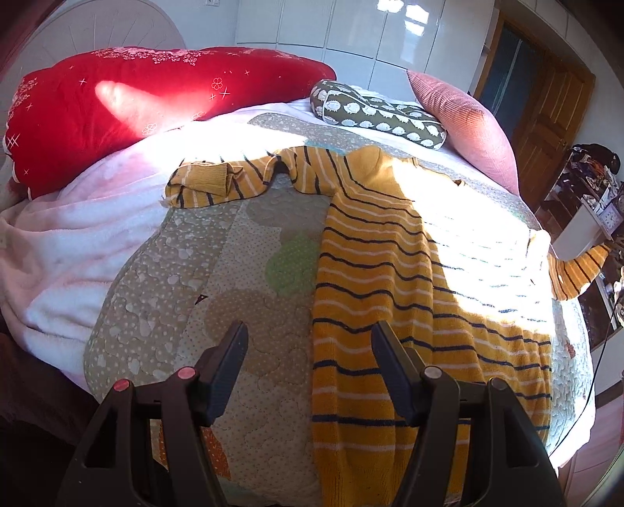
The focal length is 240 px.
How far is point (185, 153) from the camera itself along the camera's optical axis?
376mm

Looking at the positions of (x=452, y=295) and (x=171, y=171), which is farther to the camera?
(x=171, y=171)

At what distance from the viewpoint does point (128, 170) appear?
0.334 metres

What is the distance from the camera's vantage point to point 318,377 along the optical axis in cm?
16.4

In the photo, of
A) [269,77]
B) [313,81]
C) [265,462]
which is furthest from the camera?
[313,81]

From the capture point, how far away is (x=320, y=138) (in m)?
0.460

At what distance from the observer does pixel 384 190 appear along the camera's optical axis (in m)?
0.365

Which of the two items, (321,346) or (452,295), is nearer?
(321,346)

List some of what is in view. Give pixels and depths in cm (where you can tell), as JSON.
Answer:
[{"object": "green patterned bolster", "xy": [378, 112], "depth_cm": 53.7}, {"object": "pink cushion", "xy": [464, 124], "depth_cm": 44.0}, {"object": "white-pink blanket", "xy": [70, 234]}, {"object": "quilt", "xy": [233, 273], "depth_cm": 23.2}, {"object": "yellow sweater", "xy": [394, 280], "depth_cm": 24.1}, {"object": "red pillow", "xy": [148, 101], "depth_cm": 32.0}]

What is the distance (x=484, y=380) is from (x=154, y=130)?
2.300ft

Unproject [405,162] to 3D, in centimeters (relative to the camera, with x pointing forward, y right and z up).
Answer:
(42.3, 19.0, 19.8)

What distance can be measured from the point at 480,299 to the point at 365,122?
0.521 meters

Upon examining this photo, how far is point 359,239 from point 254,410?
0.710 feet

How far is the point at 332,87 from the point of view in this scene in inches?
19.68

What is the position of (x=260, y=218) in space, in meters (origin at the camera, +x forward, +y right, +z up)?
(0.291, -0.061, 0.054)

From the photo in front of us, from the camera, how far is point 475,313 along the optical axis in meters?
0.234

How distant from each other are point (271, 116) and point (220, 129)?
0.122m

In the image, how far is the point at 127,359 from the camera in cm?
14.6
